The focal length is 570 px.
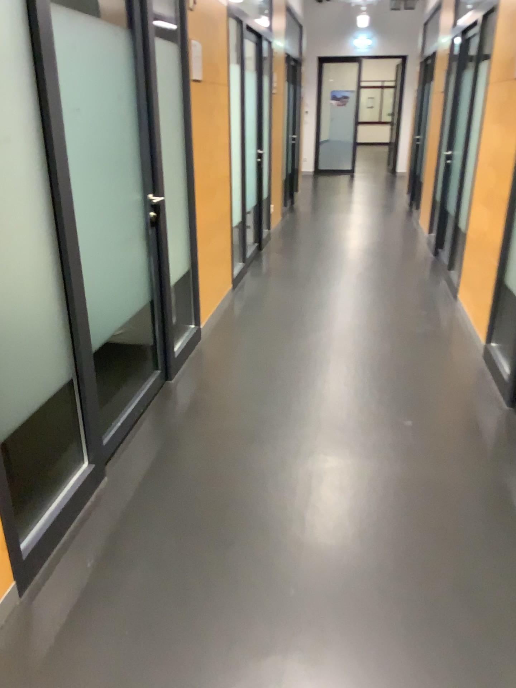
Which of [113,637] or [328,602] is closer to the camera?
[113,637]

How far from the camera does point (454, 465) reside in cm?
244

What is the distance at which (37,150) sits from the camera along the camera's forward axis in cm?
176

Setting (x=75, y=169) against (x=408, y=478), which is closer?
(x=75, y=169)

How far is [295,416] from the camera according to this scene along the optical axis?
2828 millimetres

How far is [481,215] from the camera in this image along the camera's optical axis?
3838 mm

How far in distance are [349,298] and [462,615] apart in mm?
3071

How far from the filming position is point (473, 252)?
12.9 feet

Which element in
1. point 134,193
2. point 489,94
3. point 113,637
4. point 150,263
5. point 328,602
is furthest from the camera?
point 489,94

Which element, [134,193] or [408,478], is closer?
[408,478]

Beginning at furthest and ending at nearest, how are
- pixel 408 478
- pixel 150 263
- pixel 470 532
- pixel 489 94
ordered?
pixel 489 94, pixel 150 263, pixel 408 478, pixel 470 532

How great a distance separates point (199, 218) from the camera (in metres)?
3.51

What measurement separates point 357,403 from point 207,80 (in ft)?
6.73

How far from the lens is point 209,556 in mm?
1947

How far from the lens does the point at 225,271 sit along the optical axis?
4117 millimetres

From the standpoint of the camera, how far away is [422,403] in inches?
116

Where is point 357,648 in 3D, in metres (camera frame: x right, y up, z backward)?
(0.29, -0.89, -1.62)

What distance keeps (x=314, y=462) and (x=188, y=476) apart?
0.55 meters

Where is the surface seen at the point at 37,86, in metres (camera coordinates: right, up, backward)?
(-0.67, 0.77, -1.73)

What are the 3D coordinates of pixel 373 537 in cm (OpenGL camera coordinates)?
(42, -72, -203)

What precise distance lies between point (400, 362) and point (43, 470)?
208 cm

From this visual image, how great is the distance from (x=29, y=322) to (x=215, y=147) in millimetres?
2133

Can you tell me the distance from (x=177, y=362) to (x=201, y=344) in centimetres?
35
